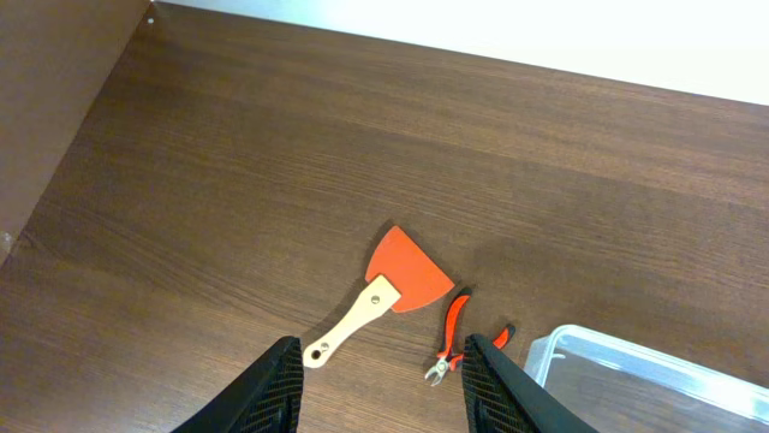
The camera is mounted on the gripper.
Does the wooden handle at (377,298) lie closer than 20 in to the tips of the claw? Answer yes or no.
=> Yes
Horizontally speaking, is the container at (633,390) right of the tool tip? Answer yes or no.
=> Yes
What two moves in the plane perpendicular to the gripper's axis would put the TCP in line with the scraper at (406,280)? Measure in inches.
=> The in-plane displacement from the gripper axis to the scraper at (406,280) amounts to 0.9 in right and 7.6 in down.
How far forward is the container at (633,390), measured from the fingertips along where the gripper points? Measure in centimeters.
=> Roughly 21.9 cm.
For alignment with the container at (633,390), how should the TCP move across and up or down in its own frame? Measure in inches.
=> To center the container at (633,390) on the tool axis, the gripper moves 10.4 in right and 10.8 in down.
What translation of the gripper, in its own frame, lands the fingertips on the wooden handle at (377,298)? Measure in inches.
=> You'd move 0.4 in left, 8.2 in down and 11.4 in forward.
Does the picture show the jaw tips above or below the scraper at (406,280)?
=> In the picture, the jaw tips are below the scraper at (406,280).
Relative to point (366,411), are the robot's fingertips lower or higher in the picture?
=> The robot's fingertips are higher in the picture.
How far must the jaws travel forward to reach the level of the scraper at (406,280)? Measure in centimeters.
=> Estimated 30.3 cm.
